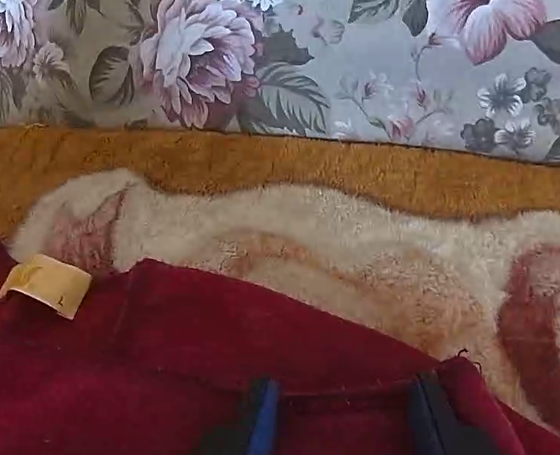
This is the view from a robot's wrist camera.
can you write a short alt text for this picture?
a dark red piece of fabric with a yellow tag lies on a fuzzy patterned blanket beside a floral fabric.
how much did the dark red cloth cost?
can't tell from the photo
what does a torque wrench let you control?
how tightly a bolt is turned
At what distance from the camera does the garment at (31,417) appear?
11.8cm
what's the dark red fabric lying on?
it's on top of a fuzzy brown and cream blanket or rug.
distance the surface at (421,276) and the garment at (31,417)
14.1cm
